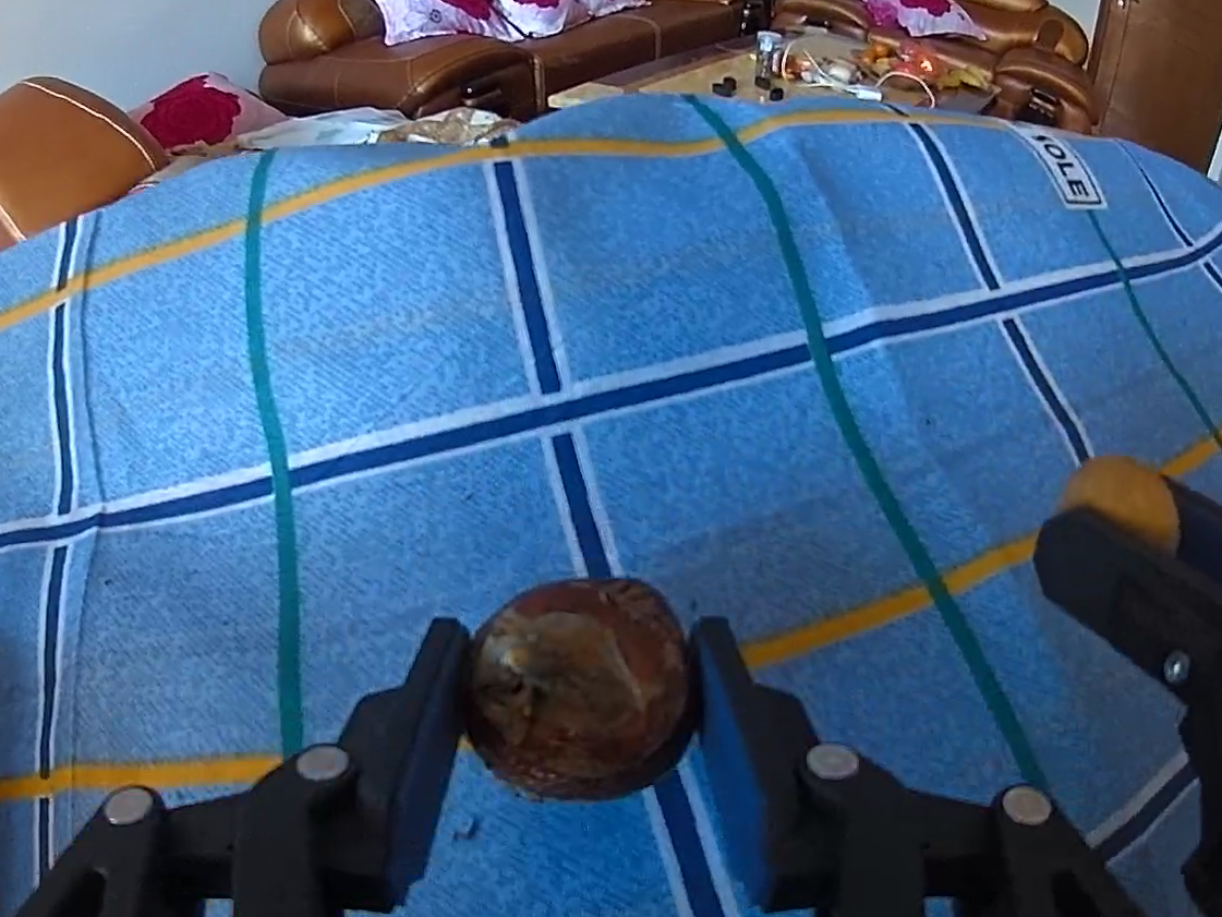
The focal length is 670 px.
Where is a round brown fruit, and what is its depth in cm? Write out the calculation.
Location: (584, 689)
Edges: (470, 690), (696, 690)
Size in pixels = 696 - 470 = 226 px
Real size ≈ 3.6 cm
Depth = focal length * real size / size in pixels = 670 * 3.6 / 226 = 10.7 cm
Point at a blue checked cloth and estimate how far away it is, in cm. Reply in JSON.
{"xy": [401, 335], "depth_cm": 17.2}
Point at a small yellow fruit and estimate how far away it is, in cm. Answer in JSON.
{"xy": [1115, 493], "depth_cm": 9.1}
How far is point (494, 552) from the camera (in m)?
0.162
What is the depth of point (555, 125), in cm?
19.0
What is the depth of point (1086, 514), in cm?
9.1
